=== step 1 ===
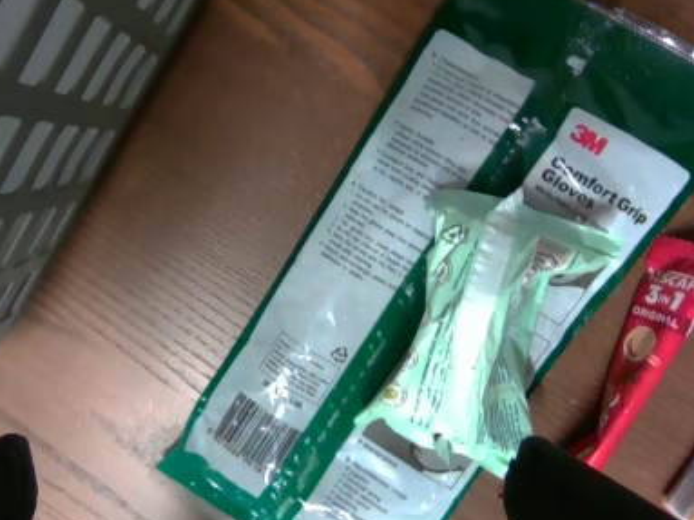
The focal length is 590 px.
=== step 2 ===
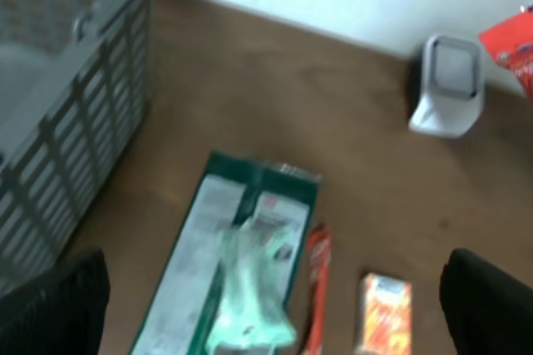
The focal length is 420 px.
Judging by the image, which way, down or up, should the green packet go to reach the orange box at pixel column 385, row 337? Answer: down
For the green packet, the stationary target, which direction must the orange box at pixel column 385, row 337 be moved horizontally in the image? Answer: left
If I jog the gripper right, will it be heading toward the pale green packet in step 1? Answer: yes
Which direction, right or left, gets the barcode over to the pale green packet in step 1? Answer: right
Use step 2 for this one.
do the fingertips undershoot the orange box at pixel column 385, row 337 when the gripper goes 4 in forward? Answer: yes
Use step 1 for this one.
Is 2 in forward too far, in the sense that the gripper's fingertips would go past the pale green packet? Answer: no
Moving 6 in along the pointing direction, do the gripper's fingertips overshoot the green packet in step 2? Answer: no
